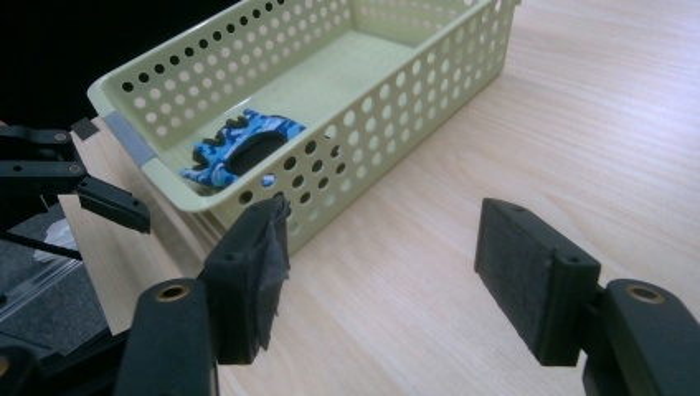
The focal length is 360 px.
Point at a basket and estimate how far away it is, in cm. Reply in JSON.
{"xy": [365, 68], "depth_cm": 36.9}
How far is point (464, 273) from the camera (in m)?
0.210
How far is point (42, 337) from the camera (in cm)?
102.2
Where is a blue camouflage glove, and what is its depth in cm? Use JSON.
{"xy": [256, 134], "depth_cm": 29.0}
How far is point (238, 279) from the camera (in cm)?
6.7
